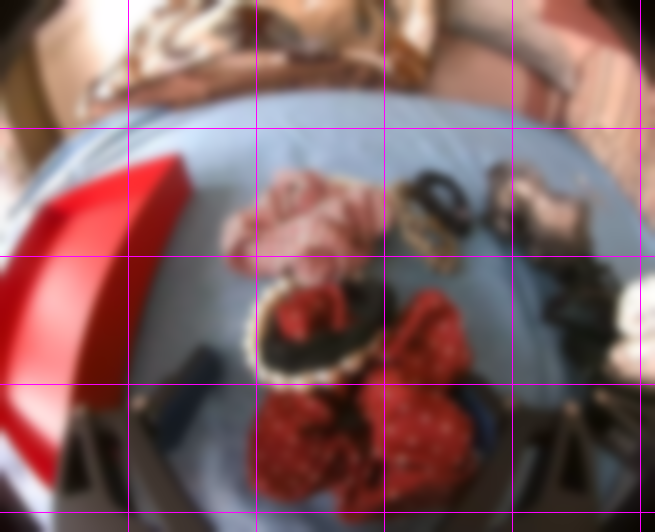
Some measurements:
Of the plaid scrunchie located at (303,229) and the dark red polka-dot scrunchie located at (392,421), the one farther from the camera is the plaid scrunchie.
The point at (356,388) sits 91 mm from the camera.
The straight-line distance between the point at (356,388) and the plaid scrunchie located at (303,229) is 71 mm.
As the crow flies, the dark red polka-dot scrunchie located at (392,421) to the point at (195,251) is 139 mm.
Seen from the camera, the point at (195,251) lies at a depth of 141 mm.
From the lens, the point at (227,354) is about 106 mm away.
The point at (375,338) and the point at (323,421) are 37 mm apart.
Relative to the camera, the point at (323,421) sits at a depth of 81 mm.
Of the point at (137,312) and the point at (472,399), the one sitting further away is the point at (137,312).
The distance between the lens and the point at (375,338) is 91 mm.
